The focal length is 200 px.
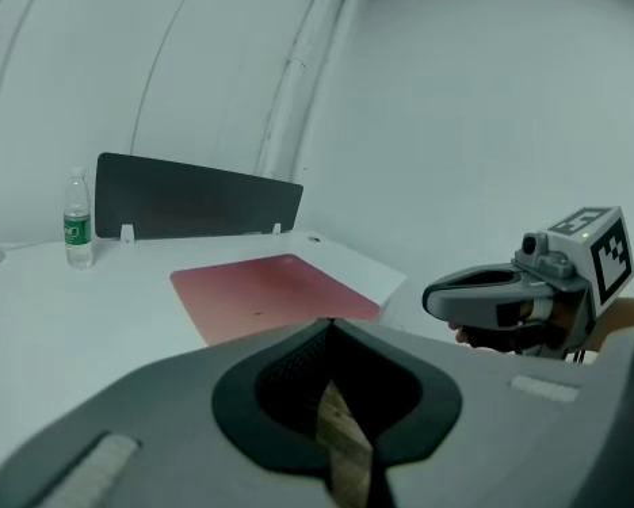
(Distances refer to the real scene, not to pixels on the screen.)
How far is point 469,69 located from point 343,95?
66.8 centimetres

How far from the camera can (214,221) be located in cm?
70.6

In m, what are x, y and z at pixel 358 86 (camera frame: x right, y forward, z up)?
(0.219, 0.869, 0.903)

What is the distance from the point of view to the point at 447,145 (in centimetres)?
70.5

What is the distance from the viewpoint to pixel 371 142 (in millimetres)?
899

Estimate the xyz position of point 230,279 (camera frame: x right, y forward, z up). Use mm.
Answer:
(-229, 530, -72)

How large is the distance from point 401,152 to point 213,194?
2.701ft

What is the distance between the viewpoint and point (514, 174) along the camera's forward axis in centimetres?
57.3

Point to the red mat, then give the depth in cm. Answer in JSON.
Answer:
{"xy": [272, 294], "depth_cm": 52.8}

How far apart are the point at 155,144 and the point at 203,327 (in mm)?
610

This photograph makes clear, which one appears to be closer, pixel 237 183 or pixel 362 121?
pixel 237 183

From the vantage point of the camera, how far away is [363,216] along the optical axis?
100.0cm

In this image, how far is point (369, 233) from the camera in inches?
39.39

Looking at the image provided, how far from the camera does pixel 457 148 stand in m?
0.685

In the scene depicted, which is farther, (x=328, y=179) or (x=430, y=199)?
(x=328, y=179)

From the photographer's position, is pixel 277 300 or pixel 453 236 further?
pixel 453 236

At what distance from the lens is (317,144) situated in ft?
3.542

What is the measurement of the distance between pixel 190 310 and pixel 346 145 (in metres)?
1.007
